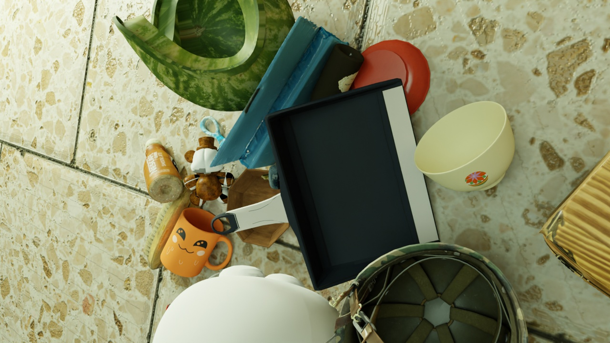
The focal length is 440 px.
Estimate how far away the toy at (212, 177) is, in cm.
75.5
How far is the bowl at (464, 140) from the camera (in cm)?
53.3
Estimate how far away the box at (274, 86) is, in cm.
62.2
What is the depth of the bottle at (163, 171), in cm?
79.9
